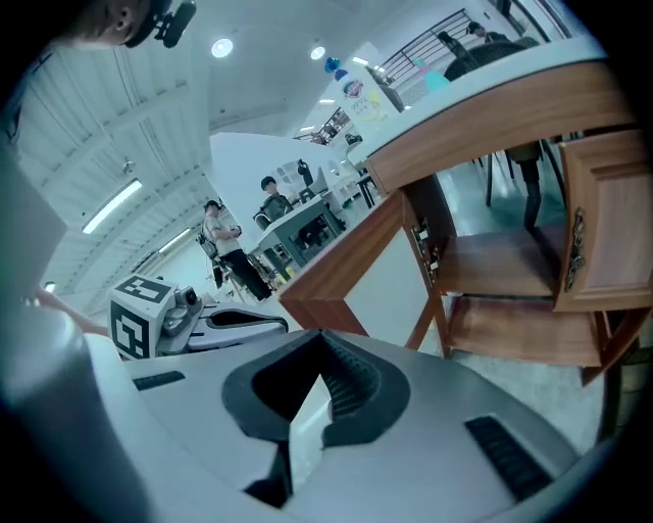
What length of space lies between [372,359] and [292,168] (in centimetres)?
430.8

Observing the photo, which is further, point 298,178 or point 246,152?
point 298,178

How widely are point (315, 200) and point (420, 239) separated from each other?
78.7 cm

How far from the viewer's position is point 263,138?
326.4 centimetres

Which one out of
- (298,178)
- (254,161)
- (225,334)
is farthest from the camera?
(298,178)

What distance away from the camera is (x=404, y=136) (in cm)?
17.8

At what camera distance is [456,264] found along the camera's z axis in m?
0.337

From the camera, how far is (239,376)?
0.049m

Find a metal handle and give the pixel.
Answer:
[576, 250]

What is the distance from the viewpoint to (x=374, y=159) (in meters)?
0.234

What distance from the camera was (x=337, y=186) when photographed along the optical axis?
4360mm

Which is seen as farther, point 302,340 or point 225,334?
point 225,334

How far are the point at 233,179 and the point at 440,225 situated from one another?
3.468 meters

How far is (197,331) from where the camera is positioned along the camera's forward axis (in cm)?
12.6

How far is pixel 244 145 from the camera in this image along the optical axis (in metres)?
2.915

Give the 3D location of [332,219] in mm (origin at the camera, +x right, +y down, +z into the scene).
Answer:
(55, -235, 1001)

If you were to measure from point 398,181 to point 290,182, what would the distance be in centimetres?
377.8

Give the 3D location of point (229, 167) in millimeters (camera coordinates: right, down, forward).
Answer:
(-1957, -1811, 2637)
